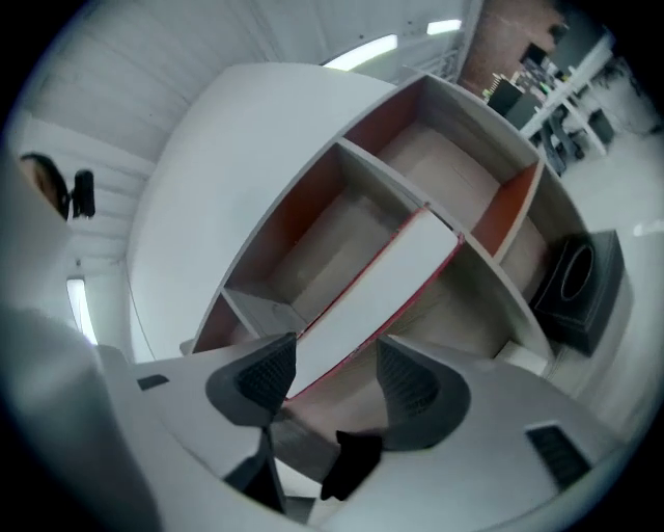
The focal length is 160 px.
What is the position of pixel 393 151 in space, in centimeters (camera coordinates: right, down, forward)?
(13.4, -25.3, 30.0)

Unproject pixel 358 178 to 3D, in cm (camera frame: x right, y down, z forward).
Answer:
(4.3, -15.0, 25.8)

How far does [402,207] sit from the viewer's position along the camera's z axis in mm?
229

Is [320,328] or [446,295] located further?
[446,295]

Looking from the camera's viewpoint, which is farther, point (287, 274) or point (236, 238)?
point (236, 238)

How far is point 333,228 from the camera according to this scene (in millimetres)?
330

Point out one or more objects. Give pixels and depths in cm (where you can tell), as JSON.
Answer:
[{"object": "black box", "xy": [580, 281]}, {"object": "book", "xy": [385, 286], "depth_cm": 13.1}]

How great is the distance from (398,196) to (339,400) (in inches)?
18.66

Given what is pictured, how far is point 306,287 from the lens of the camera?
13.54 inches

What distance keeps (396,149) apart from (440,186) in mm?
129

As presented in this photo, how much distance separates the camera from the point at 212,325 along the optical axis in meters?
0.293

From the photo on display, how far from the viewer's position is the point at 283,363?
3.19 inches

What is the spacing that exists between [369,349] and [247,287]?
0.291m

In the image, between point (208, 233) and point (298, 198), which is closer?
point (298, 198)

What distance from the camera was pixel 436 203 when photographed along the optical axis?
0.548 ft

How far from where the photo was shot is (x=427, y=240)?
0.121 m

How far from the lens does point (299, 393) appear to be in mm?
150

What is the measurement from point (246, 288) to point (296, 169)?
0.312 meters
